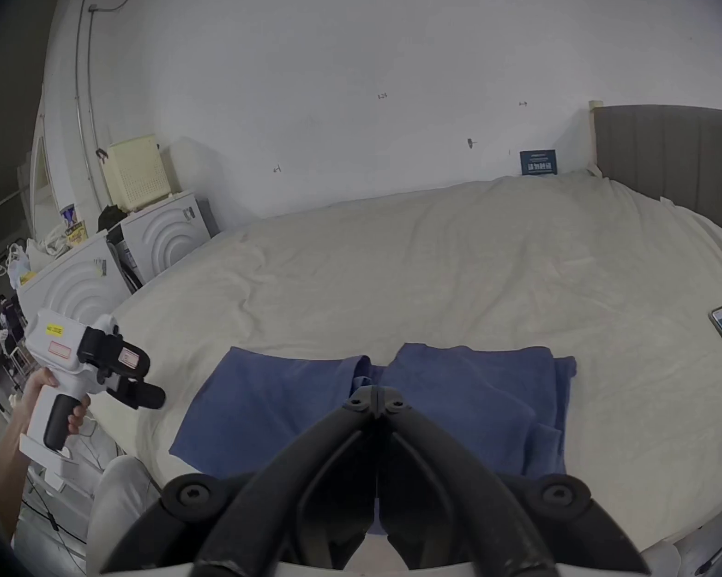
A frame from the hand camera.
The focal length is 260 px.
The spot at pixel (226, 262) is how far from the camera, in centimeters?
Approximately 81.2 cm.
If you measured from the camera, would the spot at pixel (574, 423) or the spot at pixel (328, 83) be closer?
the spot at pixel (574, 423)
What's the length of the vector from the spot at pixel (328, 83) to the spot at pixel (226, 262), in centimeters?
Close to 91.5 cm.
